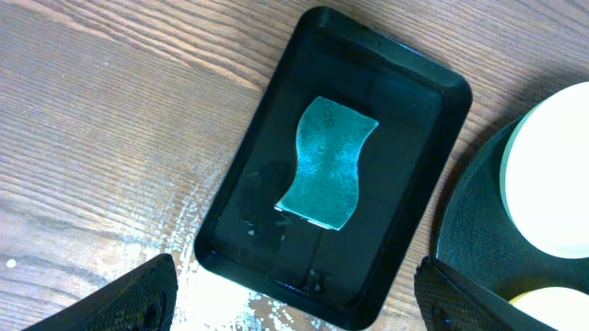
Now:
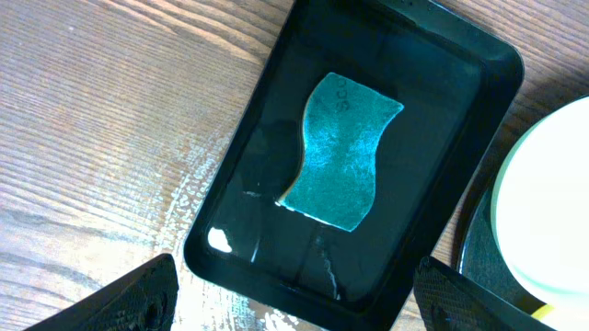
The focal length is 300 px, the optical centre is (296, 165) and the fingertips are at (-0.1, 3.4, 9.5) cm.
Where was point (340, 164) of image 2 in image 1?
[328, 171]
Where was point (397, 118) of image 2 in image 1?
[373, 132]
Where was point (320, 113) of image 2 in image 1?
[310, 129]
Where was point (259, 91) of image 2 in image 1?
[259, 113]
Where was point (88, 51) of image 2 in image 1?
[119, 81]
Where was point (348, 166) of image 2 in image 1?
[334, 173]
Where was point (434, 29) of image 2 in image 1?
[400, 63]
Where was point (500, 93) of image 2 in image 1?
[456, 112]
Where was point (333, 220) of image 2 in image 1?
[323, 219]
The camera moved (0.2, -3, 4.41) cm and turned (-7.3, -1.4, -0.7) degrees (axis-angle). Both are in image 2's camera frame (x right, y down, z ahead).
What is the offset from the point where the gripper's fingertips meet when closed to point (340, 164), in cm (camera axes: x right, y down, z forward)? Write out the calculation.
In image 1: (328, 171)
Lens distortion: small
Without the rotation = (328, 171) rotated by (7.3, 1.4, 0.7) degrees = (336, 133)
Parallax in y = 133 − 164 = -31 px
Pixels from centre = 133 − 165 = -32 px
Depth = (focal length × move down − pixels from centre × move ahead) ÷ parallax = (300 × (-3) − (-32) × 4.41) ÷ (-31) = (-900 − (-141.12)) ÷ (-31) = -758.88 ÷ (-31) = 24.5 cm
Right of the camera = (x − centre x) × depth ÷ focal length = (340 − 296) × 24.5 ÷ 300 = 3.6 cm
Down from the camera = (y − centre y) × depth ÷ focal length = (164 − 165) × 24.5 ÷ 300 = -0.1 cm
Offset = (right, down, depth) − fingertips = (3.6, -0.1, 24.5) − (-0.1, 3.4, 9.5) = (3.7, -3.5, 15.0) cm
Between the fingers? no
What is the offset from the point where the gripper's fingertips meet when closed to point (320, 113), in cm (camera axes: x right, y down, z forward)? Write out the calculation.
In image 1: (310, 129)
Lens distortion: small
Without the rotation = (310, 129) rotated by (7.3, 1.4, 0.7) degrees = (318, 90)
Parallax in y = 90 − 113 = -23 px
Pixels from centre = 90 − 165 = -75 px
Depth = (focal length × move down − pixels from centre × move ahead) ÷ parallax = (300 × (-3) − (-75) × 4.41) ÷ (-23) = (-900 − (-330.75)) ÷ (-23) = -569.25 ÷ (-23) = 24.8 cm
Right of the camera = (x − centre x) × depth ÷ focal length = (320 − 296) × 24.8 ÷ 300 = 2.0 cm
Down from the camera = (y − centre y) × depth ÷ focal length = (113 − 165) × 24.8 ÷ 300 = -4.3 cm
Offset = (right, down, depth) − fingertips = (2.0, -4.3, 24.8) − (-0.1, 3.4, 9.5) = (2.1, -7.7, 15.3) cm
Between the fingers? no
